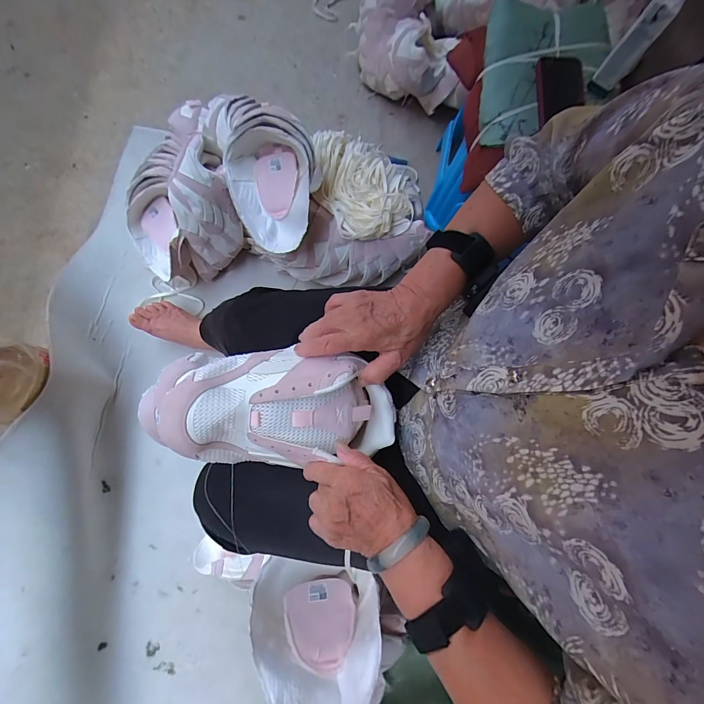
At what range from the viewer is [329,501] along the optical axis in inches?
12.39

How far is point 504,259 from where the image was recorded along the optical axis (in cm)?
37.5

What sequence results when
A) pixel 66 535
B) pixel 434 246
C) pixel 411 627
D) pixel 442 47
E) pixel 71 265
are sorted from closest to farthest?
pixel 411 627 → pixel 434 246 → pixel 66 535 → pixel 71 265 → pixel 442 47

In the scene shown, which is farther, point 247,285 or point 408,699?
point 247,285

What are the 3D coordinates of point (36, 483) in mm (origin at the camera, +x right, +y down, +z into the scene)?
(-553, 230, 610)

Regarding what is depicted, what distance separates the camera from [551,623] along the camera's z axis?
8.22 inches

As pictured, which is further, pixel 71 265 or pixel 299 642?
pixel 71 265

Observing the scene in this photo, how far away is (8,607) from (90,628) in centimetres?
13.5

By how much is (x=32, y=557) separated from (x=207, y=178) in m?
0.733

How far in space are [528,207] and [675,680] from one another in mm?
335

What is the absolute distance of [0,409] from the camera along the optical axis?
1.827 feet

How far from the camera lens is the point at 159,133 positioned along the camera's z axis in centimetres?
94.6

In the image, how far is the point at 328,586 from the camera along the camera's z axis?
472 mm

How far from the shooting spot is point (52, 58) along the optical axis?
109.2cm

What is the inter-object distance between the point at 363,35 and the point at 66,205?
0.949 meters

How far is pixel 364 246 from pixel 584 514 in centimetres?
64.1

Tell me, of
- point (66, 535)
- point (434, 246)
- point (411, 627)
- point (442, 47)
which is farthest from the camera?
point (442, 47)

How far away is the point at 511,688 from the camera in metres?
0.238

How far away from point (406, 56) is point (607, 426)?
40.66 inches

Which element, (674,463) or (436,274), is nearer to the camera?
(674,463)

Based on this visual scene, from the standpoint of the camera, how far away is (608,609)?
0.597 ft

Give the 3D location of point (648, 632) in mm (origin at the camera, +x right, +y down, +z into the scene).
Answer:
(139, 132, 164)

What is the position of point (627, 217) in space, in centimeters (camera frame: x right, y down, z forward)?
(17.2, -8.4, 21.7)
